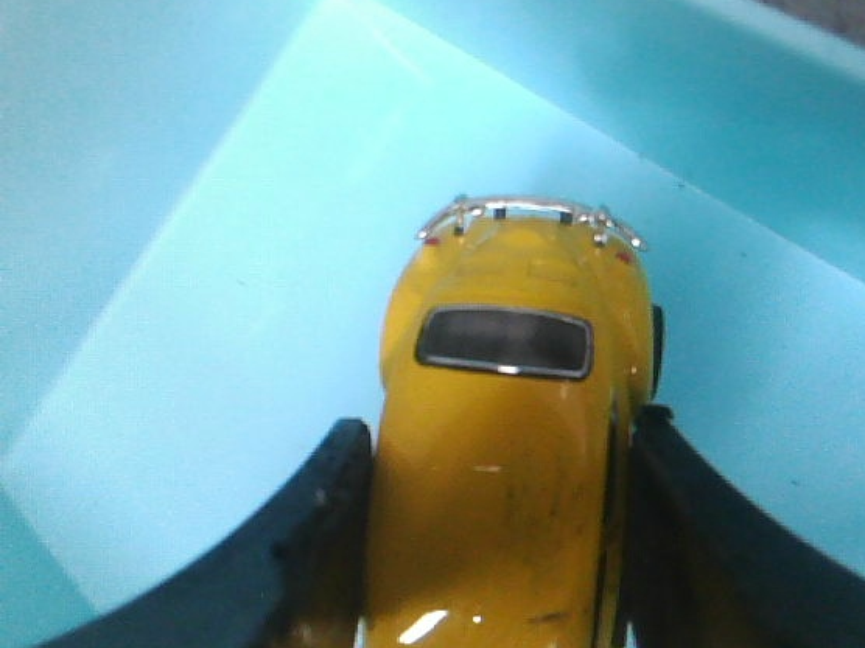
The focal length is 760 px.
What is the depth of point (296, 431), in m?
0.236
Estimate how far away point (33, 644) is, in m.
0.221
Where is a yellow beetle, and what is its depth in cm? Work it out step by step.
Position in the image: (520, 348)
Endpoints: (378, 442), (626, 464)
Size in the image = √((626 - 378)² + (464 - 442)²) = 249 px
True size ≈ 3.5 cm
Distance = focal length · true size / size in the image = 760 · 3.5 / 249 = 10.7 cm
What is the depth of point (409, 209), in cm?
23.8
